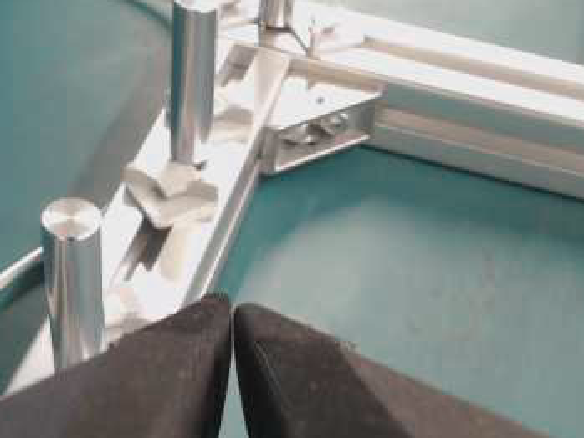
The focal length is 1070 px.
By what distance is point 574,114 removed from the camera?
13.03 inches

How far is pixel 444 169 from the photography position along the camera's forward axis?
35.2 centimetres

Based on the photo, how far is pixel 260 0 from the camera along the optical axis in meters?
0.349

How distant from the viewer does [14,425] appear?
0.105 meters

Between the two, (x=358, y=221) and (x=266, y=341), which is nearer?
(x=266, y=341)

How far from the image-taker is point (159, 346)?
0.130 metres

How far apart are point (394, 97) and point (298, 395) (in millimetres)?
233

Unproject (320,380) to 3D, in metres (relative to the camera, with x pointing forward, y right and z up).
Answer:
(0.119, 0.003, -0.018)

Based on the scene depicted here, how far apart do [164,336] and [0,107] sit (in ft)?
0.768

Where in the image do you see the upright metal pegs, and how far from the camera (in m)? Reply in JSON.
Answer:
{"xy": [74, 280], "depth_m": 0.203}

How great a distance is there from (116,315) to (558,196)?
0.545ft

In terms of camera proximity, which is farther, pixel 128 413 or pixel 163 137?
pixel 163 137

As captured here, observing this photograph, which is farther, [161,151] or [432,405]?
[161,151]

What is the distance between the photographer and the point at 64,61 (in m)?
0.369

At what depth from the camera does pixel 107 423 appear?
106 mm

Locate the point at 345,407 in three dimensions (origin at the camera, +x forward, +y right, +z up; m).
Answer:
(0.110, 0.006, -0.020)

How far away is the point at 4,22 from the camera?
382 millimetres

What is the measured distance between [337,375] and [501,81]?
0.238 metres
